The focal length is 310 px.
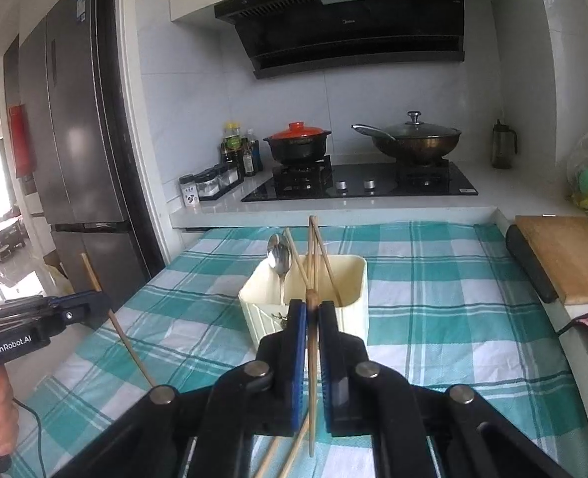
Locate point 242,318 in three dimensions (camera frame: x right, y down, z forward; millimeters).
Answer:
(-96, 146, 547)

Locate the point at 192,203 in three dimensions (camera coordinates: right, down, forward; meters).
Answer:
(-0.362, -0.124, 1.042)

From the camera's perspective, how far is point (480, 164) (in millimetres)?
1055

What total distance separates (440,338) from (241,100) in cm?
132.2

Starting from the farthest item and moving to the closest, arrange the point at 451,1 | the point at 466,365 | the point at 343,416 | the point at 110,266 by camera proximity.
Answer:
the point at 110,266 → the point at 451,1 → the point at 466,365 → the point at 343,416

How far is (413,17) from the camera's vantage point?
2.722ft

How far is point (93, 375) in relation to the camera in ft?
1.398

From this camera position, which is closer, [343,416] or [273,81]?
[343,416]

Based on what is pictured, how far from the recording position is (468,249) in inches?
24.43

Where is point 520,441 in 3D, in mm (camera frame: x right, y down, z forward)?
(48, 45, 41)

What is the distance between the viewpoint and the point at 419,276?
571 mm

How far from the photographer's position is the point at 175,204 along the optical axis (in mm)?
1045

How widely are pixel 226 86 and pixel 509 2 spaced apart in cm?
130.4

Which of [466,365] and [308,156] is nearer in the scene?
[466,365]

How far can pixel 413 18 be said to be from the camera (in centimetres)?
83.4

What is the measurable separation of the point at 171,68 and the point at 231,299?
2.916ft

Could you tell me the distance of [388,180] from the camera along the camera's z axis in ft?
3.238

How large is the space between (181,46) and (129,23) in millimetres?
300

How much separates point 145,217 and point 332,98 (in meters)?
0.902

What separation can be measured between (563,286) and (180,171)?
45.54 inches

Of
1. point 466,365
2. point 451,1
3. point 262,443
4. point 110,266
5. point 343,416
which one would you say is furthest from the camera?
point 110,266

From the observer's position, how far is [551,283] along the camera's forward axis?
14.18 inches

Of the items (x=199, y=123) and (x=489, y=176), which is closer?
(x=489, y=176)
